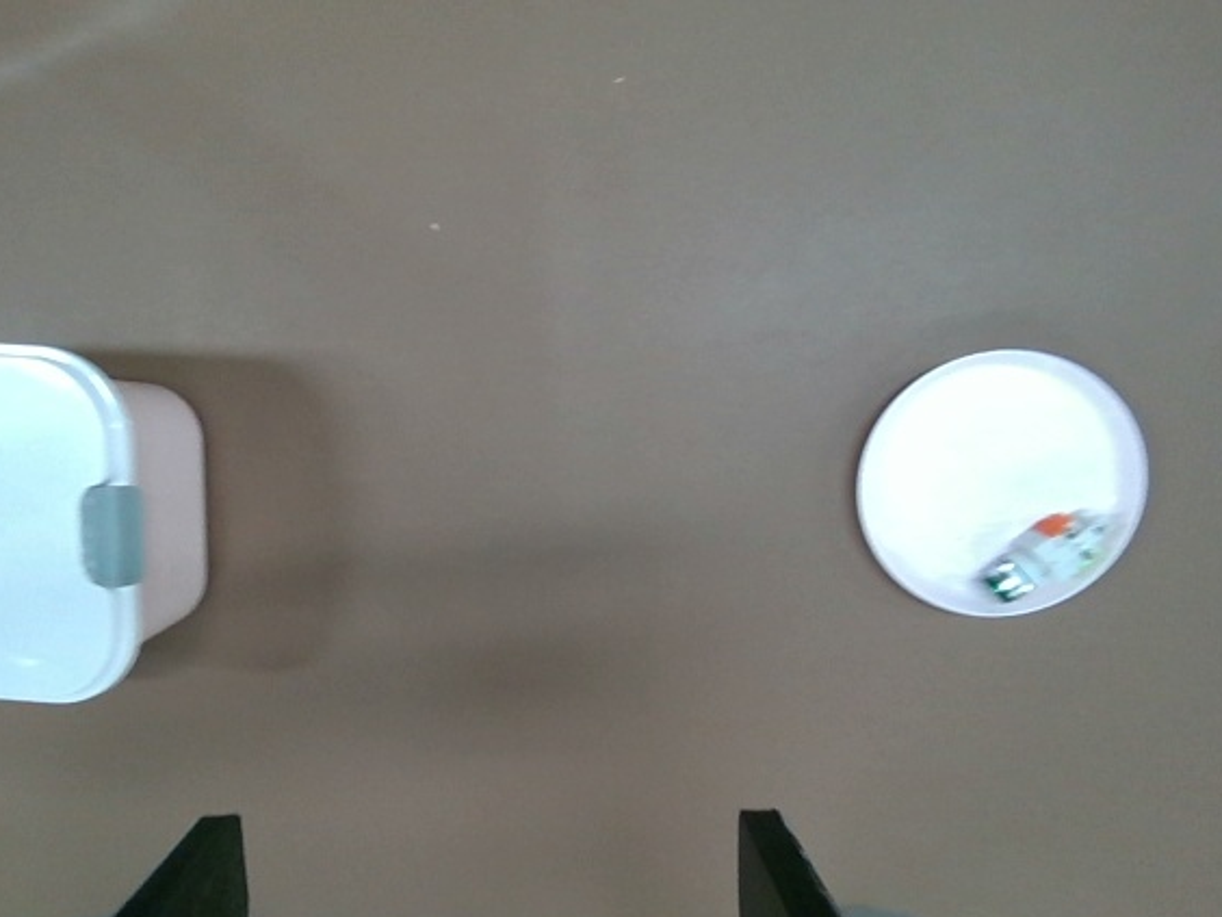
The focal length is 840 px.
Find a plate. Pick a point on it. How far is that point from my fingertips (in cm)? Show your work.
Where the fingertips would meet: pixel (491, 829), depth ≈ 16.4 cm
Plate: pixel (1006, 438), depth ≈ 57.8 cm
Forward = object depth − fingertip depth = 57.8 − 16.4 = 41.4 cm
Right of the fingertips ≈ 32.9 cm
Down from the fingertips ≈ -11.9 cm
Total distance = √(forward² + right² + down²) = √(41.4² + 32.9² + (-11.9)²) = 54.2 cm
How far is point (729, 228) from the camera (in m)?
0.593
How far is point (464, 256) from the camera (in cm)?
62.5
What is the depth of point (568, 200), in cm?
60.8
